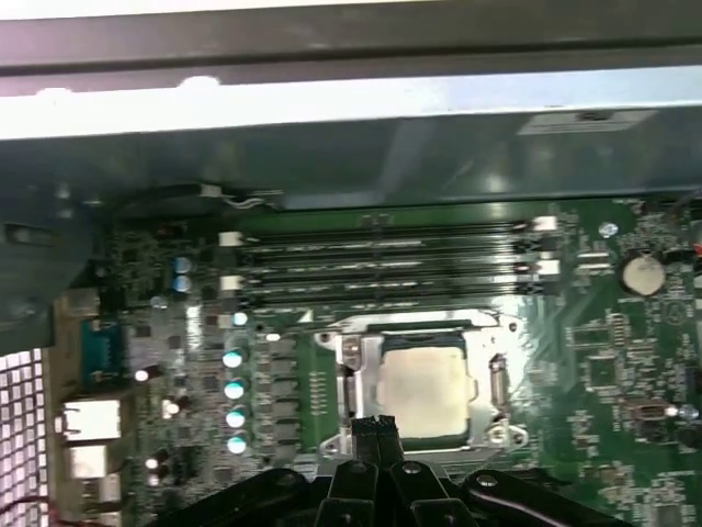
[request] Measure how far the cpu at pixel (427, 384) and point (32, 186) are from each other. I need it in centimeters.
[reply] Estimated: 17.5 centimeters.
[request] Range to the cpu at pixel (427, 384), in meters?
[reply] Looks like 0.209 meters.
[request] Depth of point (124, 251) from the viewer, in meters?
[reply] The camera is 0.217 meters from point (124, 251).
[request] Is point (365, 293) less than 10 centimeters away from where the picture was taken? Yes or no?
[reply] No.
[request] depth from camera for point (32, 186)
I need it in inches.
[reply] 5.3 inches.
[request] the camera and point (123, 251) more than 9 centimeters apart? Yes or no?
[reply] Yes.
